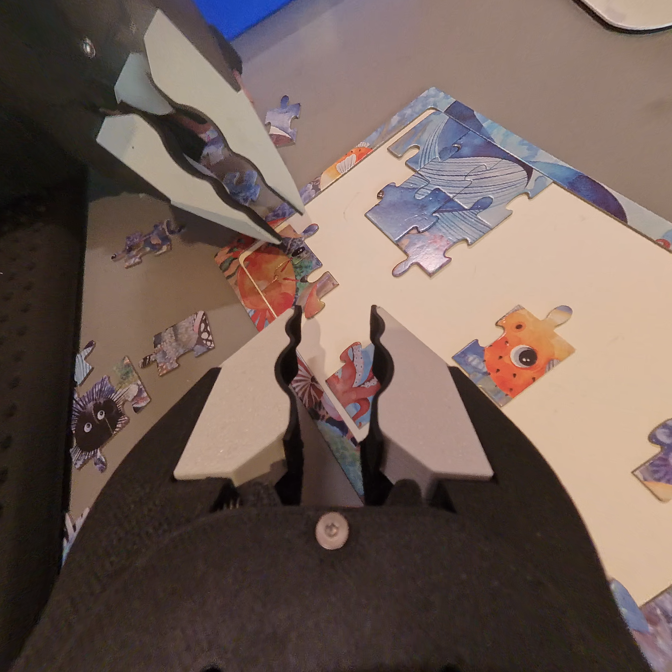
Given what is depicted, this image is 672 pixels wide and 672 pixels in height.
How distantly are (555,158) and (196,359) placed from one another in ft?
0.89

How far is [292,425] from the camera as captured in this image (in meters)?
0.07

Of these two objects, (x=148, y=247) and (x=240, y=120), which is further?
(x=148, y=247)

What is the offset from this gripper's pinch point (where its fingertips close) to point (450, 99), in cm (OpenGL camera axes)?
(8.5, 16.3, -5.9)

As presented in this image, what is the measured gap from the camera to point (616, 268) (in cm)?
14.8

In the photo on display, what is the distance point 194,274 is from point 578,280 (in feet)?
0.83

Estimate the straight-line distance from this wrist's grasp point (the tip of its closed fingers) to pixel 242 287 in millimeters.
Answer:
92

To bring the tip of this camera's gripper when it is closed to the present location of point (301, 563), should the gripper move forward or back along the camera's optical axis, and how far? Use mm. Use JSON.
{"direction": "back", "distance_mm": 107}

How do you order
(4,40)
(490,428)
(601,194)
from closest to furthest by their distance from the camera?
(490,428) → (4,40) → (601,194)

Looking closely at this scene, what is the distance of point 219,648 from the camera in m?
0.04

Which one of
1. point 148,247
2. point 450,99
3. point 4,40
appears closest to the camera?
point 4,40

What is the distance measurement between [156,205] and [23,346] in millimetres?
155

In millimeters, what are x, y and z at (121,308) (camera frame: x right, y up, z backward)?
(-178, 22, -234)

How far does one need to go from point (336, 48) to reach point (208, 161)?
160 mm

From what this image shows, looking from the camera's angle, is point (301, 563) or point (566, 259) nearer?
point (301, 563)

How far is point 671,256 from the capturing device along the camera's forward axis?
144mm

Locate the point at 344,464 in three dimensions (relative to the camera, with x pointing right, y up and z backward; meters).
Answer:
(0.005, -0.070, -0.154)

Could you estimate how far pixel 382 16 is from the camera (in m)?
0.26

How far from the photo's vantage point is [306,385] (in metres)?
0.17

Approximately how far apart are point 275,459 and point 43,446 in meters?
0.23

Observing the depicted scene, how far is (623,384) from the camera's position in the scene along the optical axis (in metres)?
0.13

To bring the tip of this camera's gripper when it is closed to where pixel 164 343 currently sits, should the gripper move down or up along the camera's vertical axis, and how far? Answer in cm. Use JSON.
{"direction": "down", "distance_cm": 2.1}

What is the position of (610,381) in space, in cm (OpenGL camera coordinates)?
(13.1, -2.2, -13.5)

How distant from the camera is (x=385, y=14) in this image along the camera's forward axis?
0.26 meters

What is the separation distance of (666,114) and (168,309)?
1.144 feet

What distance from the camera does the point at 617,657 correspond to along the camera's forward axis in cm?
4.0
